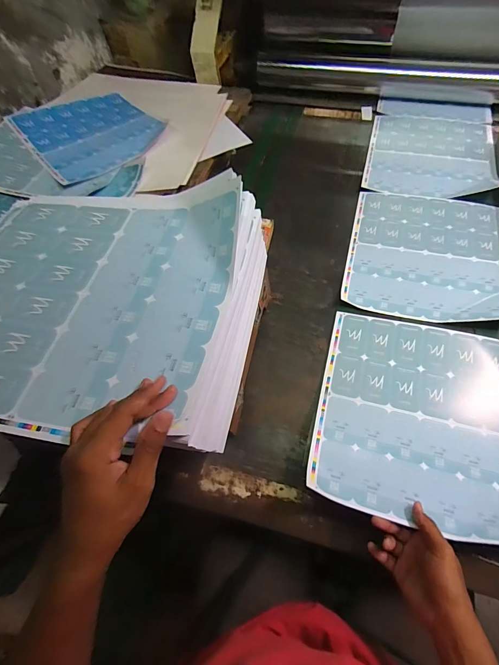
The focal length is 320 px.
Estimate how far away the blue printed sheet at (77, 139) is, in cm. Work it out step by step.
Edges: (33, 151), (166, 124)
Actual size ≈ 37.7 cm
Apparent size = √((166 - 33)² + (151 - 124)²) = 136 px
Distance from the camera = focal length × actual size / apparent size = 320 × 37.7 / 136 = 88.7 cm
